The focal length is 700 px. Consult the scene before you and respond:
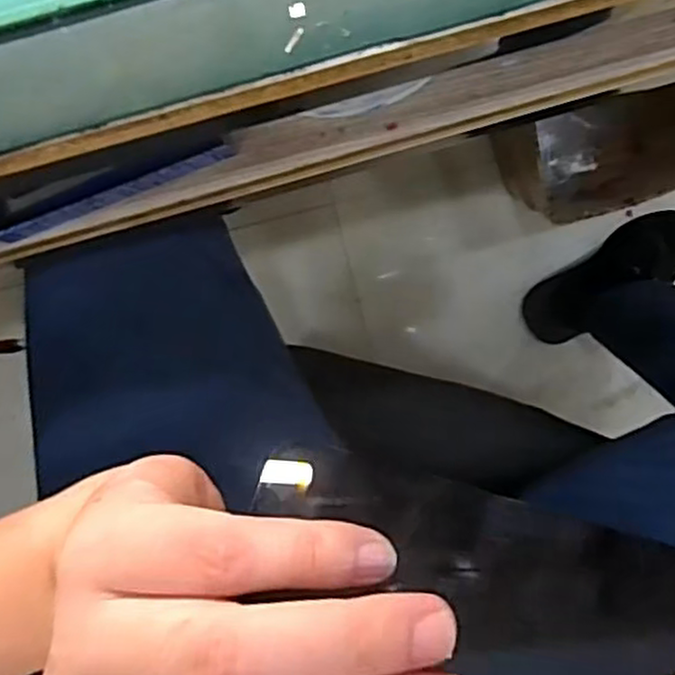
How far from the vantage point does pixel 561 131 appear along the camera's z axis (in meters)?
0.87

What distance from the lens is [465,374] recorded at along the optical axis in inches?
39.40

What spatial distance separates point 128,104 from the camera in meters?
0.24

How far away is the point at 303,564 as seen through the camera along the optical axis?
187 mm

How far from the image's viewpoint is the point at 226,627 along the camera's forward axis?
17.0 centimetres

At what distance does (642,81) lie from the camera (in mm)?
371

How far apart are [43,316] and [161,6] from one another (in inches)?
12.01

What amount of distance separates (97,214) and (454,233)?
2.181ft

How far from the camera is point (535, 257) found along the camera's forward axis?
3.154 feet

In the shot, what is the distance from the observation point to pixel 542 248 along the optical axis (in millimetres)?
956

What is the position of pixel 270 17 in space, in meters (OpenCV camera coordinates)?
(-0.023, -0.110, 0.228)

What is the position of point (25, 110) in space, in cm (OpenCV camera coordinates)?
(-10.4, -7.8, 23.7)

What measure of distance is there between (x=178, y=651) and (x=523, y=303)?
864 millimetres

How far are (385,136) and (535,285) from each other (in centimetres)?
64.3

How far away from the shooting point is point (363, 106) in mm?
368

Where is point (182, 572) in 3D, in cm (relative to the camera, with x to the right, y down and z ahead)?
(-3.4, 5.2, 18.2)
